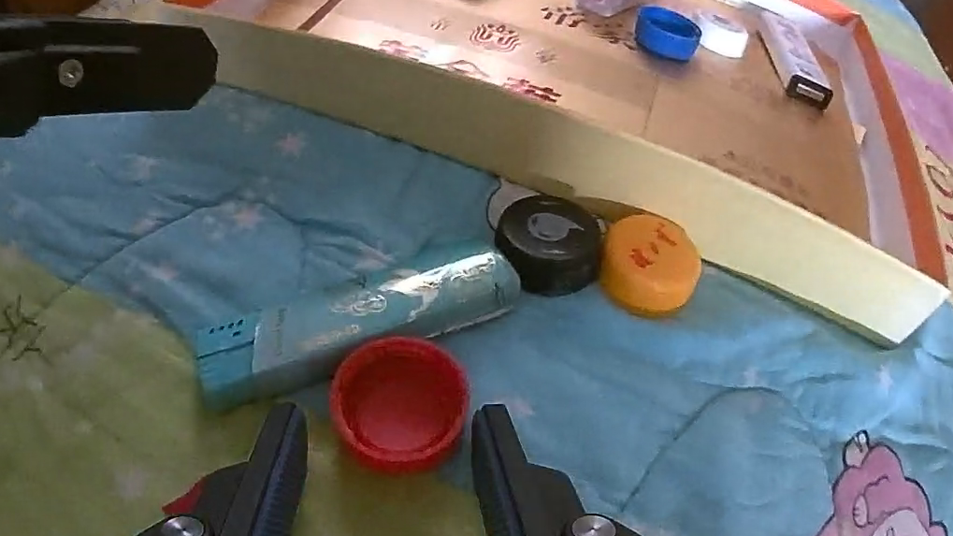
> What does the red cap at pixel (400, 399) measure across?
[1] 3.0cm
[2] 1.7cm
1
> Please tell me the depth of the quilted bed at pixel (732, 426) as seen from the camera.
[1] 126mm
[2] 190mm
1
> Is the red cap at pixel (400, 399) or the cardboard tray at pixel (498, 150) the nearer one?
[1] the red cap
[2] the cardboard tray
1
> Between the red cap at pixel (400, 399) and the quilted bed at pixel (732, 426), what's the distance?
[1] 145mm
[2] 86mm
2
